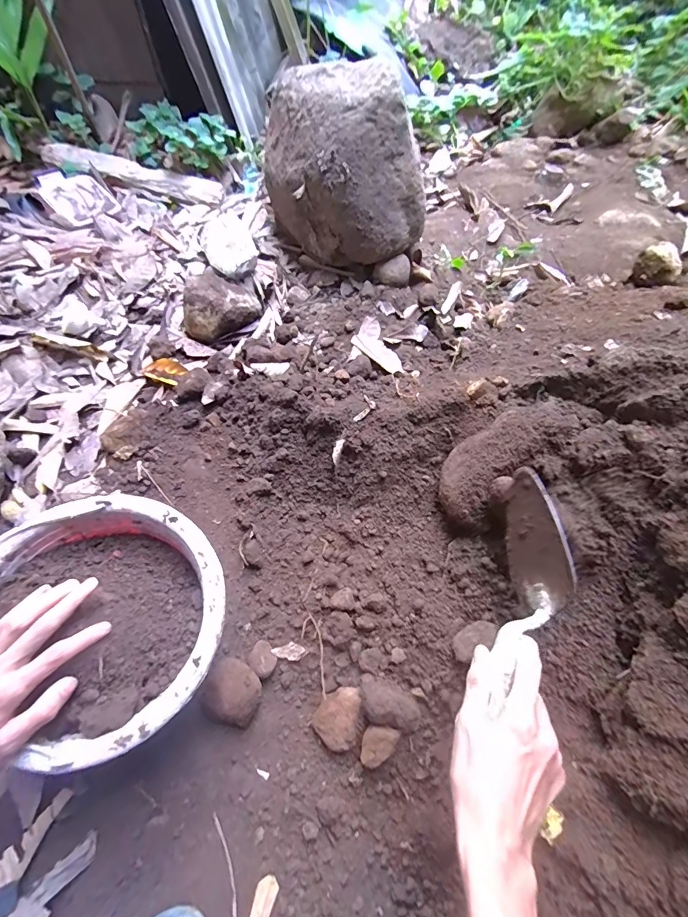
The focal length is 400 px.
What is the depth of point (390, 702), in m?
0.45
